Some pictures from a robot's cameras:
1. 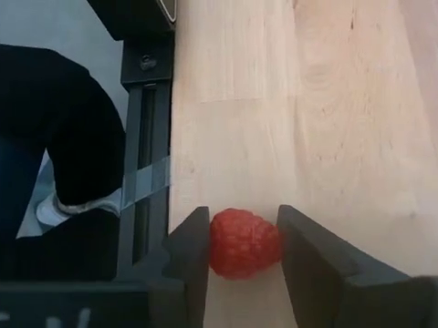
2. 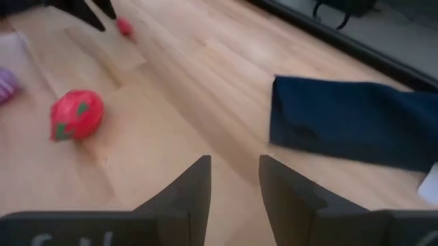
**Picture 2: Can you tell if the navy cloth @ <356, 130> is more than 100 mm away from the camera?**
Yes

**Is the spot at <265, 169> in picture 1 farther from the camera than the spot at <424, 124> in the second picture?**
No

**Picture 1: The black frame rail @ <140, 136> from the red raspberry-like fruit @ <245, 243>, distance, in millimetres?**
59

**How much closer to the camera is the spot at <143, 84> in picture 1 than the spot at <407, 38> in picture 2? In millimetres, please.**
1507

